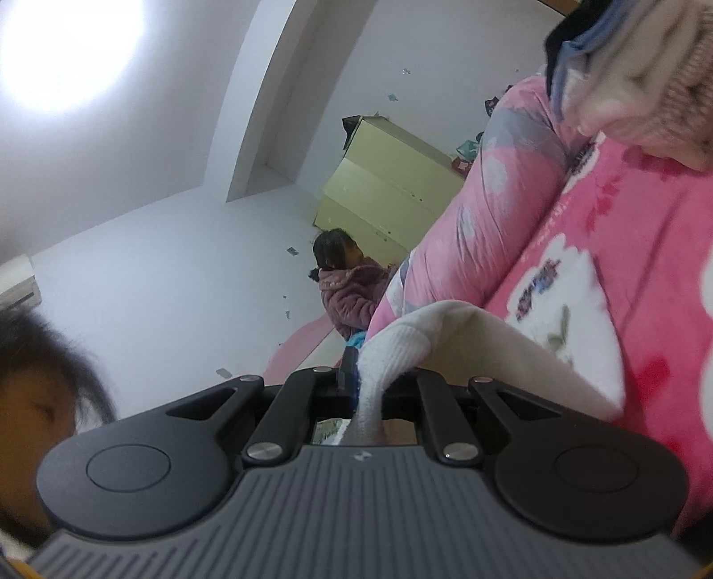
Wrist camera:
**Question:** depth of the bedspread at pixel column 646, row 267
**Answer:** Roughly 26.0 centimeters.

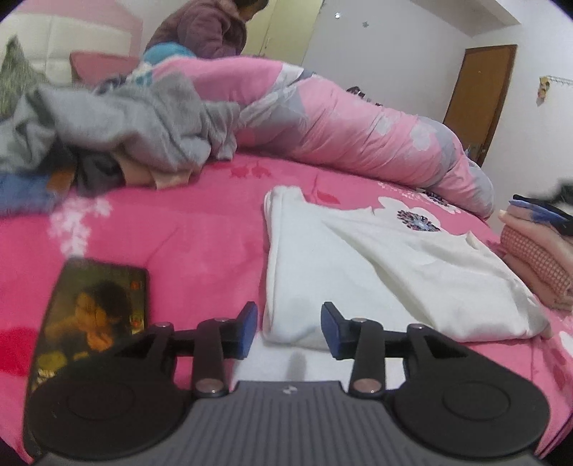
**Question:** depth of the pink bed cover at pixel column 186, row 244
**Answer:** Roughly 24.8 centimeters.

